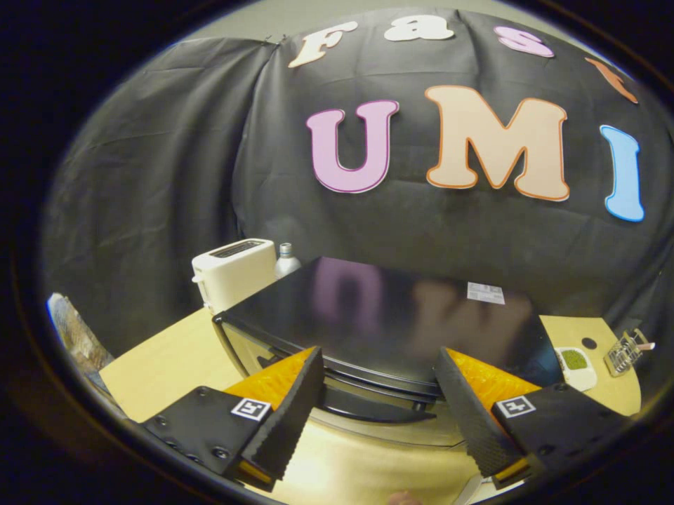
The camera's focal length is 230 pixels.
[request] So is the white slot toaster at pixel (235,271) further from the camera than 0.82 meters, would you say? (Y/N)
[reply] N.
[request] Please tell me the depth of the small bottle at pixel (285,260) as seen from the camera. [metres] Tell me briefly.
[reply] The small bottle at pixel (285,260) sits about 0.469 meters away.
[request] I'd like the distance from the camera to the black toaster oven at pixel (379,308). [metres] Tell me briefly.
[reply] Maybe 0.213 meters.
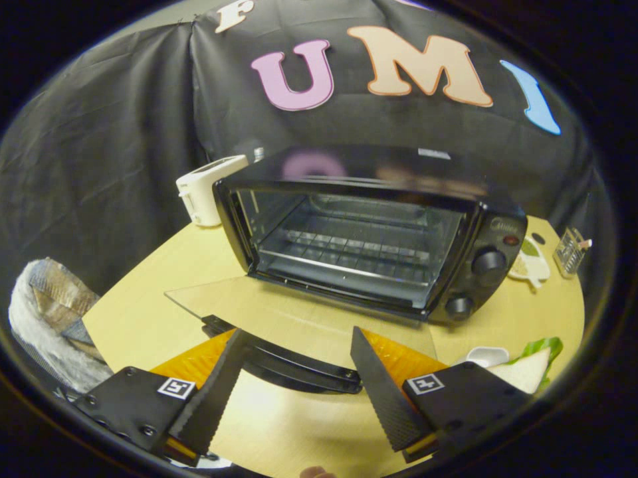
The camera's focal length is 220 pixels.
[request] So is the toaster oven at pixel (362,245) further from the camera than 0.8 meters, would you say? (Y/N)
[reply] N.
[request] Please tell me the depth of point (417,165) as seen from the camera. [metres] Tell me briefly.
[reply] Point (417,165) sits about 0.210 meters away.
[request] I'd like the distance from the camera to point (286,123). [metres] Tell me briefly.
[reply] Maybe 0.628 meters.
